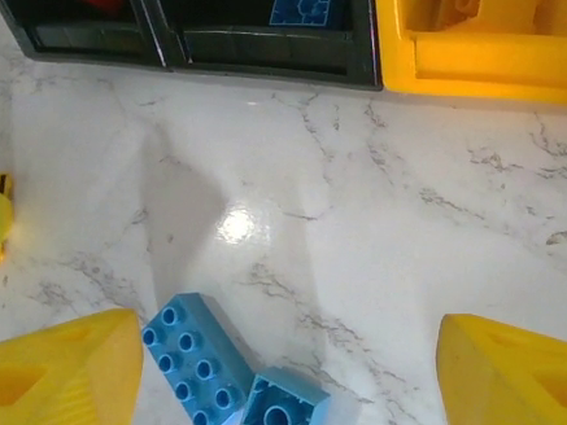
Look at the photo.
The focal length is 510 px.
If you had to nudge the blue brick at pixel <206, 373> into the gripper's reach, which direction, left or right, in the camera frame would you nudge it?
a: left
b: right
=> b
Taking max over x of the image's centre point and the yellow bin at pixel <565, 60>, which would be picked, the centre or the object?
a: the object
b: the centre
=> a
